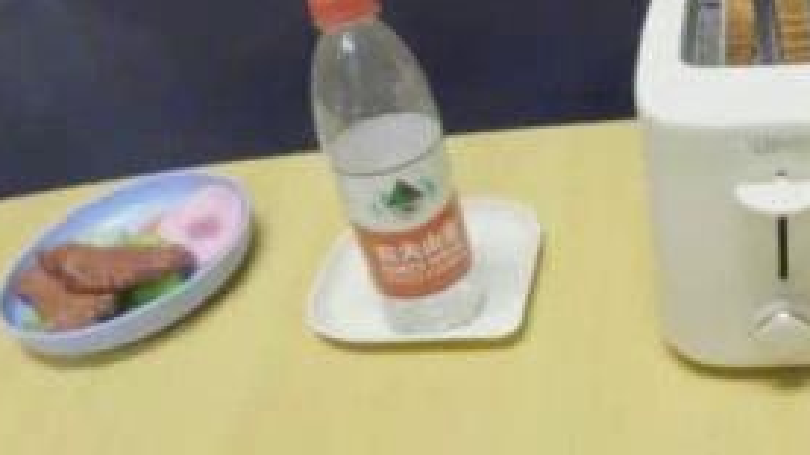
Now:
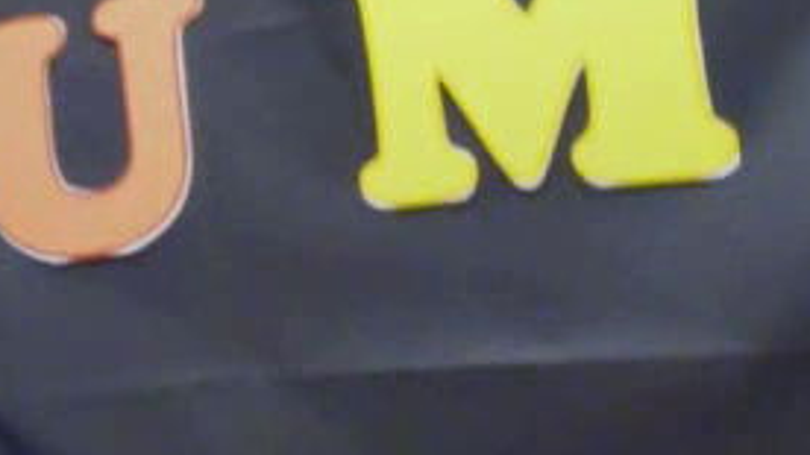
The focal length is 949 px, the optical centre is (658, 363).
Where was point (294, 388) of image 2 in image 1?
[78, 0]
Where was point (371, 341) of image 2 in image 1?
out of view
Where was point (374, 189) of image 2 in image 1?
out of view
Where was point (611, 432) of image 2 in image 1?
out of view
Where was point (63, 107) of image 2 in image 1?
out of view
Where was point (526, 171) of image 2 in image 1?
out of view
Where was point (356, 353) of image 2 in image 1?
out of view
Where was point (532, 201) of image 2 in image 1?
out of view
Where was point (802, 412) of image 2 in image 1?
out of view
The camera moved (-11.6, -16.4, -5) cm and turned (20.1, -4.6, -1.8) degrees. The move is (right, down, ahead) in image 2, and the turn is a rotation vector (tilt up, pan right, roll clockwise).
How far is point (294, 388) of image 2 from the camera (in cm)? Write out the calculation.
Match in image 1: (78, 0)
Lens distortion: too large to triangulate
Depth by eye: about 88.7 cm
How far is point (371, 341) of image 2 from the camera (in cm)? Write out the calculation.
Match in image 1: out of view, so can't triangulate
Depth by eye: about 86.8 cm
